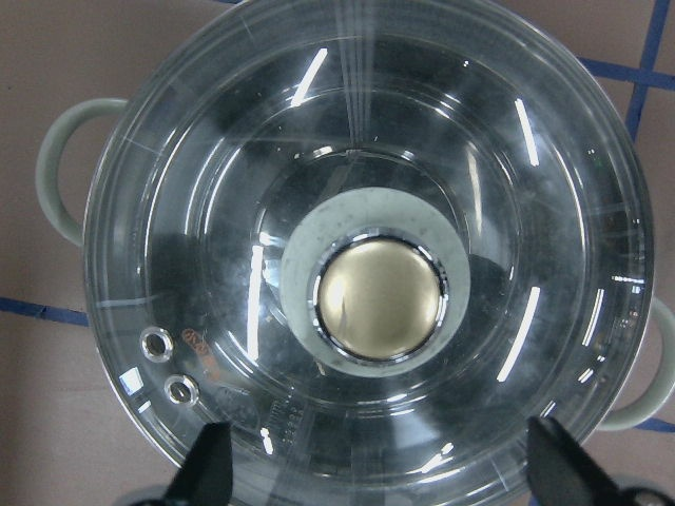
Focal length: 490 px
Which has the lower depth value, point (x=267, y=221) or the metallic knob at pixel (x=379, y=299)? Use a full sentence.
Comparing point (x=267, y=221) and the metallic knob at pixel (x=379, y=299), the smaller distance from the camera belongs to the metallic knob at pixel (x=379, y=299).
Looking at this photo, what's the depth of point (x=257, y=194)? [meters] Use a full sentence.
The distance between the lens and point (x=257, y=194) is 0.288 metres.
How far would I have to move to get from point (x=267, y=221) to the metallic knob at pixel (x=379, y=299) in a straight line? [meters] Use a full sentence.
The 3D distance between point (x=267, y=221) and the metallic knob at pixel (x=379, y=299) comes to 0.158 metres.
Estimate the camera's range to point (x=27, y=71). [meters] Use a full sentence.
The depth of point (x=27, y=71) is 0.332 metres.
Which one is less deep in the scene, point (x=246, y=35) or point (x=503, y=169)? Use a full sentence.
Between point (x=246, y=35) and point (x=503, y=169), the one closer to the camera is point (x=246, y=35).
